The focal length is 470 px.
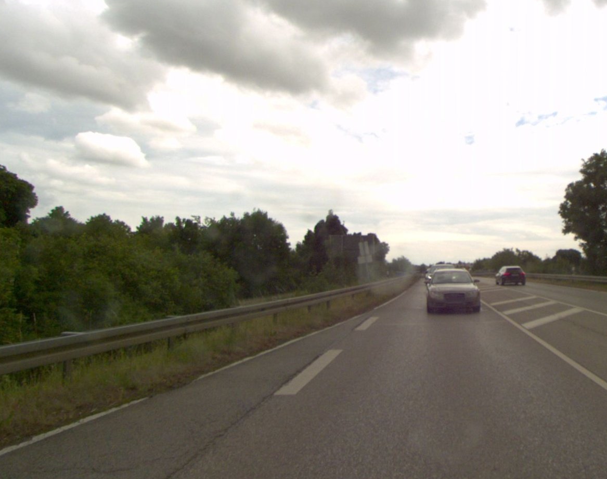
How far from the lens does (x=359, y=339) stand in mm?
10839

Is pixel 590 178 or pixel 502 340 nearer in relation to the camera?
pixel 502 340

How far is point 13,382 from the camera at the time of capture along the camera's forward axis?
19.9ft

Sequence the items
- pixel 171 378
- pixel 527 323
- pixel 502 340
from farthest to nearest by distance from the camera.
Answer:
1. pixel 527 323
2. pixel 502 340
3. pixel 171 378

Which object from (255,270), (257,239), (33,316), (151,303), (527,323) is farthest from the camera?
(255,270)

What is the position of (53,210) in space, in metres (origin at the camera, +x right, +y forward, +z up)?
(-26.36, 63.23, 3.00)

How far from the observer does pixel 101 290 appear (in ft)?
69.6

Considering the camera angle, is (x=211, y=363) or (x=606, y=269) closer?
(x=211, y=363)

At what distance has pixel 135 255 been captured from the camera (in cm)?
2664

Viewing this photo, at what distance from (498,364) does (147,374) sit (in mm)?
5339

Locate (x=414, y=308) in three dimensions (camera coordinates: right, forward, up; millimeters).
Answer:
(4352, 17661, -2656)

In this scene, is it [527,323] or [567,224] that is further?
[567,224]

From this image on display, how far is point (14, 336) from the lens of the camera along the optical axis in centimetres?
1596

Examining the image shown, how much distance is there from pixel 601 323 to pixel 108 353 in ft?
34.5

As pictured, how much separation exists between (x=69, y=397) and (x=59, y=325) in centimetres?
1314

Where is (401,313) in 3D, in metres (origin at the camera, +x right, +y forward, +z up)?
(3.49, 16.12, -2.58)

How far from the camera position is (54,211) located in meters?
63.1

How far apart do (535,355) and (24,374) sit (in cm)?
712

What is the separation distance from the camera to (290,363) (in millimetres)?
8506

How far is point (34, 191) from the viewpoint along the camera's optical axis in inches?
994

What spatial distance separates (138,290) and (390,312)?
12.1 meters

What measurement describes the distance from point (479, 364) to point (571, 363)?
1.50 metres

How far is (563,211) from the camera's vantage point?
105 ft
